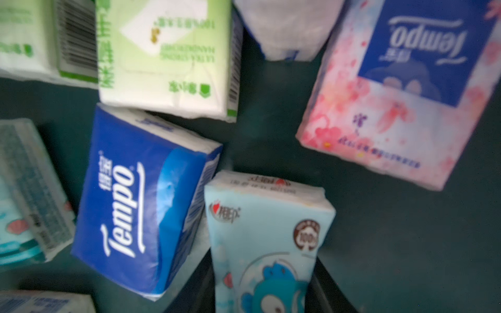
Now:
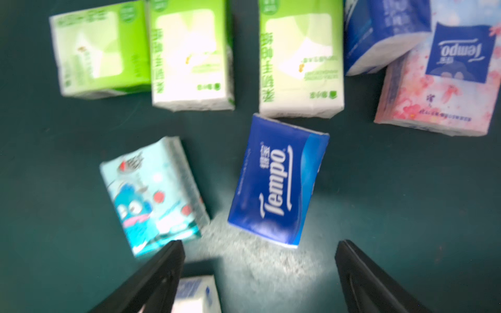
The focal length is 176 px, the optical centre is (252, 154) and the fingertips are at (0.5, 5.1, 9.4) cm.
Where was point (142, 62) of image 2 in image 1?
out of view
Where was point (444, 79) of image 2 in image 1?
[388, 89]
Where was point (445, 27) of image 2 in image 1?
out of view
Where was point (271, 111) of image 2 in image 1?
[115, 104]
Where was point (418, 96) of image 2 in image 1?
[341, 113]
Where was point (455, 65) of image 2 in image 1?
[411, 67]
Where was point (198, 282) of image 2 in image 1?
[64, 303]
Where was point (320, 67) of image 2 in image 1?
[186, 38]
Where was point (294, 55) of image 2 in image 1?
[145, 9]
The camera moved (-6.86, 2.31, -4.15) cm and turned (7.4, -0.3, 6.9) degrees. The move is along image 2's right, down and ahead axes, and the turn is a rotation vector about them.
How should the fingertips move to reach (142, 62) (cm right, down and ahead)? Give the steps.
Match in image 1: out of view, so can't triangulate
Depth ≈ 12.0 cm
Right of the camera ≈ -7.5 cm
Down from the camera ≈ -5.9 cm
Offset = (right, down, depth) - fingertips = (-7.5, -5.9, 12.0) - (0.5, 5.1, 9.4) = (-8.0, -11.0, 2.6) cm
Between the fingers? no
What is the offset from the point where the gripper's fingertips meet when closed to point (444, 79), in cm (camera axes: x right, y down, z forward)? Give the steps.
Match in image 1: (388, 89)
Lens distortion: small
Without the rotation = (388, 89) rotated by (-7.4, 0.3, -6.9) degrees = (376, 99)
Shift in x = 376 - 444 = -68 px
Pixels from centre = 376 - 252 = 124 px
Depth = (focal length * move right - pixels from centre * move ahead) / shift = (176 * (-6.86) - 124 * (-4.15)) / (-68) = (-1207.36 - (-514.6)) / (-68) = -692.76 / (-68) = 10.2 cm
Right of the camera ≈ 11.2 cm
Down from the camera ≈ -4.1 cm
Offset = (right, down, depth) - fingertips = (11.2, -4.1, 10.2) - (0.5, 5.1, 9.4) = (10.7, -9.2, 0.8) cm
Between the fingers? no
